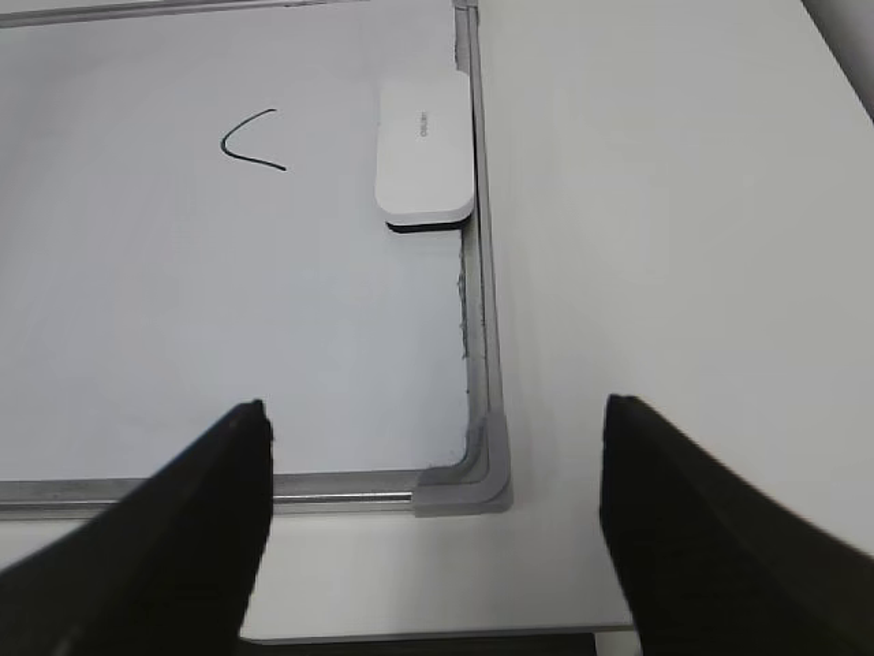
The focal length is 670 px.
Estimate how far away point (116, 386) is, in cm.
37.5
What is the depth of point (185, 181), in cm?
46.7
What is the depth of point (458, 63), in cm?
52.8
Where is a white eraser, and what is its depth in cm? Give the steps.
Pixel: (426, 183)
Opposite edges: (377, 151), (473, 151)
Apparent size = 473 - 377 = 96 px
True size ≈ 6.5 cm
Depth = focal length · true size / apparent size = 670 · 6.5 / 96 = 45.4 cm
